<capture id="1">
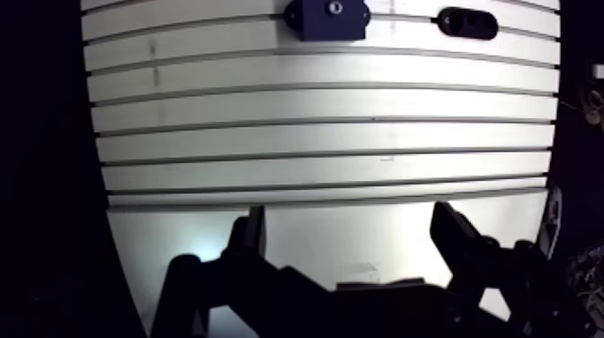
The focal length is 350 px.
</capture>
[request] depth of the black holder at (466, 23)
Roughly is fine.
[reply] roughly 16 inches
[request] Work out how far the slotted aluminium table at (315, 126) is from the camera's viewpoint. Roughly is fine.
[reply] roughly 19 inches
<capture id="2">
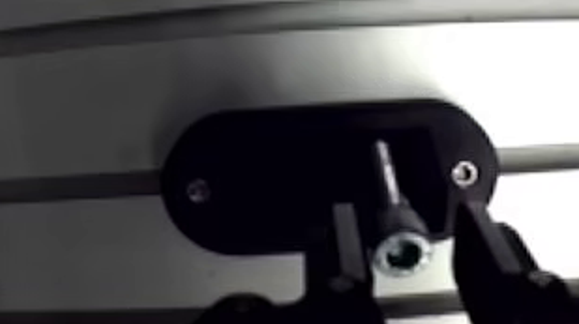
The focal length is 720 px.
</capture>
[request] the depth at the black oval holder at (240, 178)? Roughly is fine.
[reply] roughly 9 inches
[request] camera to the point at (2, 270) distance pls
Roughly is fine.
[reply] roughly 9 inches
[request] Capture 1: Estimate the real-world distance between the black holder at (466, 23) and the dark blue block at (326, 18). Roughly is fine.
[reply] roughly 8 inches
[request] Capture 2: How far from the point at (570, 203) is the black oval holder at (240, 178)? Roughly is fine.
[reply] roughly 4 inches
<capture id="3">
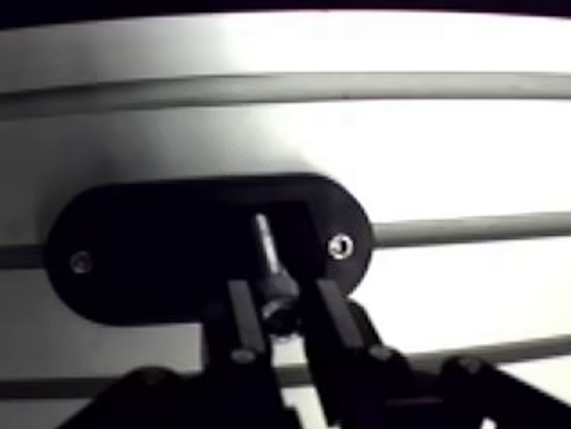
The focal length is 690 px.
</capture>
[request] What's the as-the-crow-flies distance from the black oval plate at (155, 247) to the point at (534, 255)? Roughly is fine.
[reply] roughly 5 inches
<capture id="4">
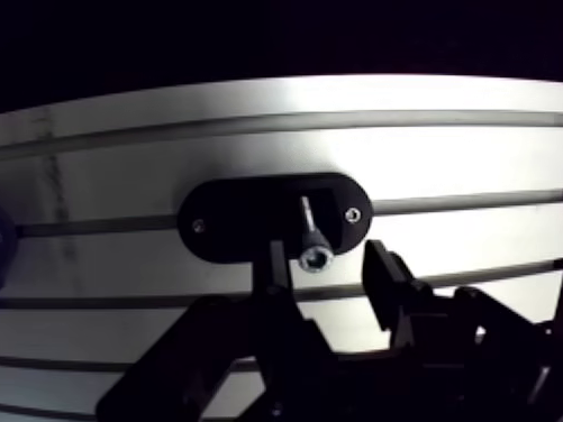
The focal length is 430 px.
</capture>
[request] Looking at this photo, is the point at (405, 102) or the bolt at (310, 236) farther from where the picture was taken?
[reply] the point at (405, 102)
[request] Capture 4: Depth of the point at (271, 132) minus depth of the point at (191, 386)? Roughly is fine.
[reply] roughly 5 inches
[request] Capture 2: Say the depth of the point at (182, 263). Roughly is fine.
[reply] roughly 9 inches
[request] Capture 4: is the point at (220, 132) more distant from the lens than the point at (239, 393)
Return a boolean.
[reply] false
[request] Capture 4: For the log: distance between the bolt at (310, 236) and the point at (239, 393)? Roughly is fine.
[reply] roughly 6 inches
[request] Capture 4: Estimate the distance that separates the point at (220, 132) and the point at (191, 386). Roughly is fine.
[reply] roughly 6 inches
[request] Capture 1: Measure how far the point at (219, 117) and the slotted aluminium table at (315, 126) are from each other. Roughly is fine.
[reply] roughly 5 inches
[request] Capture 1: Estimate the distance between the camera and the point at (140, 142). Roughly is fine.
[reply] roughly 20 inches
